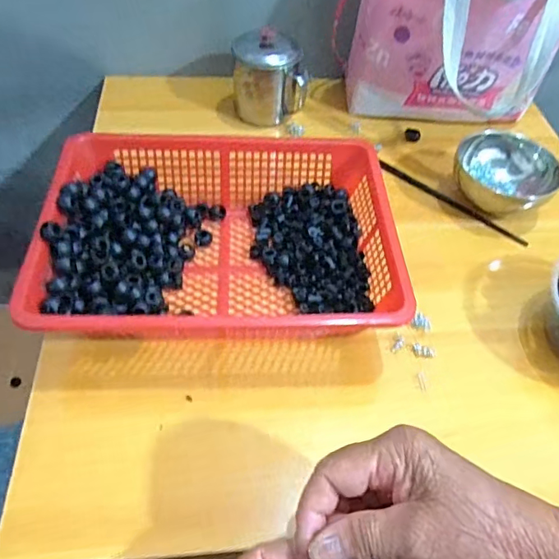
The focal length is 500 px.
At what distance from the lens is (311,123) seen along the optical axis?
0.648 m

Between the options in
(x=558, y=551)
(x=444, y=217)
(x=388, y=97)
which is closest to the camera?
(x=558, y=551)

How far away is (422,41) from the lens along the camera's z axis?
1.845ft

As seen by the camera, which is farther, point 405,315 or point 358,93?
point 358,93

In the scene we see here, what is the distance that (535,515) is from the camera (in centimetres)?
24.1

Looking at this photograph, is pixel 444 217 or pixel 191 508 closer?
pixel 191 508

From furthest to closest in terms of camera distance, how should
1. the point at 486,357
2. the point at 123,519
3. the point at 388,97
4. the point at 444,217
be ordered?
the point at 388,97 → the point at 444,217 → the point at 486,357 → the point at 123,519

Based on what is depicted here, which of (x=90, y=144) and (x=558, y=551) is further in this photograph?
(x=90, y=144)

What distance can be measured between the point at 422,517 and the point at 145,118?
1.847 ft

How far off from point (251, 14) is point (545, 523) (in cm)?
63.8

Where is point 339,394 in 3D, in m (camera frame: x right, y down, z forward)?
(0.049, 0.095, 0.414)

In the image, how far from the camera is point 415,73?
59.3 cm

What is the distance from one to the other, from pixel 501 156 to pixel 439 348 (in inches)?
9.84

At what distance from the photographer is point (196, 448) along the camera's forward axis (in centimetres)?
38.2

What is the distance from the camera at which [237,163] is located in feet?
1.689

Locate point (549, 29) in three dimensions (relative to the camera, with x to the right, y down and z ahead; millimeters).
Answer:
(279, -258, 520)

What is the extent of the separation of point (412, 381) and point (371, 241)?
12.8 centimetres

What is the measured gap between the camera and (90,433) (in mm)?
380

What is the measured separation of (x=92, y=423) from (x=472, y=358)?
0.320 meters

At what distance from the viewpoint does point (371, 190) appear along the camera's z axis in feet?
1.553

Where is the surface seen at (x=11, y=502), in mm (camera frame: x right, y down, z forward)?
(-184, 153, 346)

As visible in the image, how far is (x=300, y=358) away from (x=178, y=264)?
0.147 meters

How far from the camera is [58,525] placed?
0.342 meters
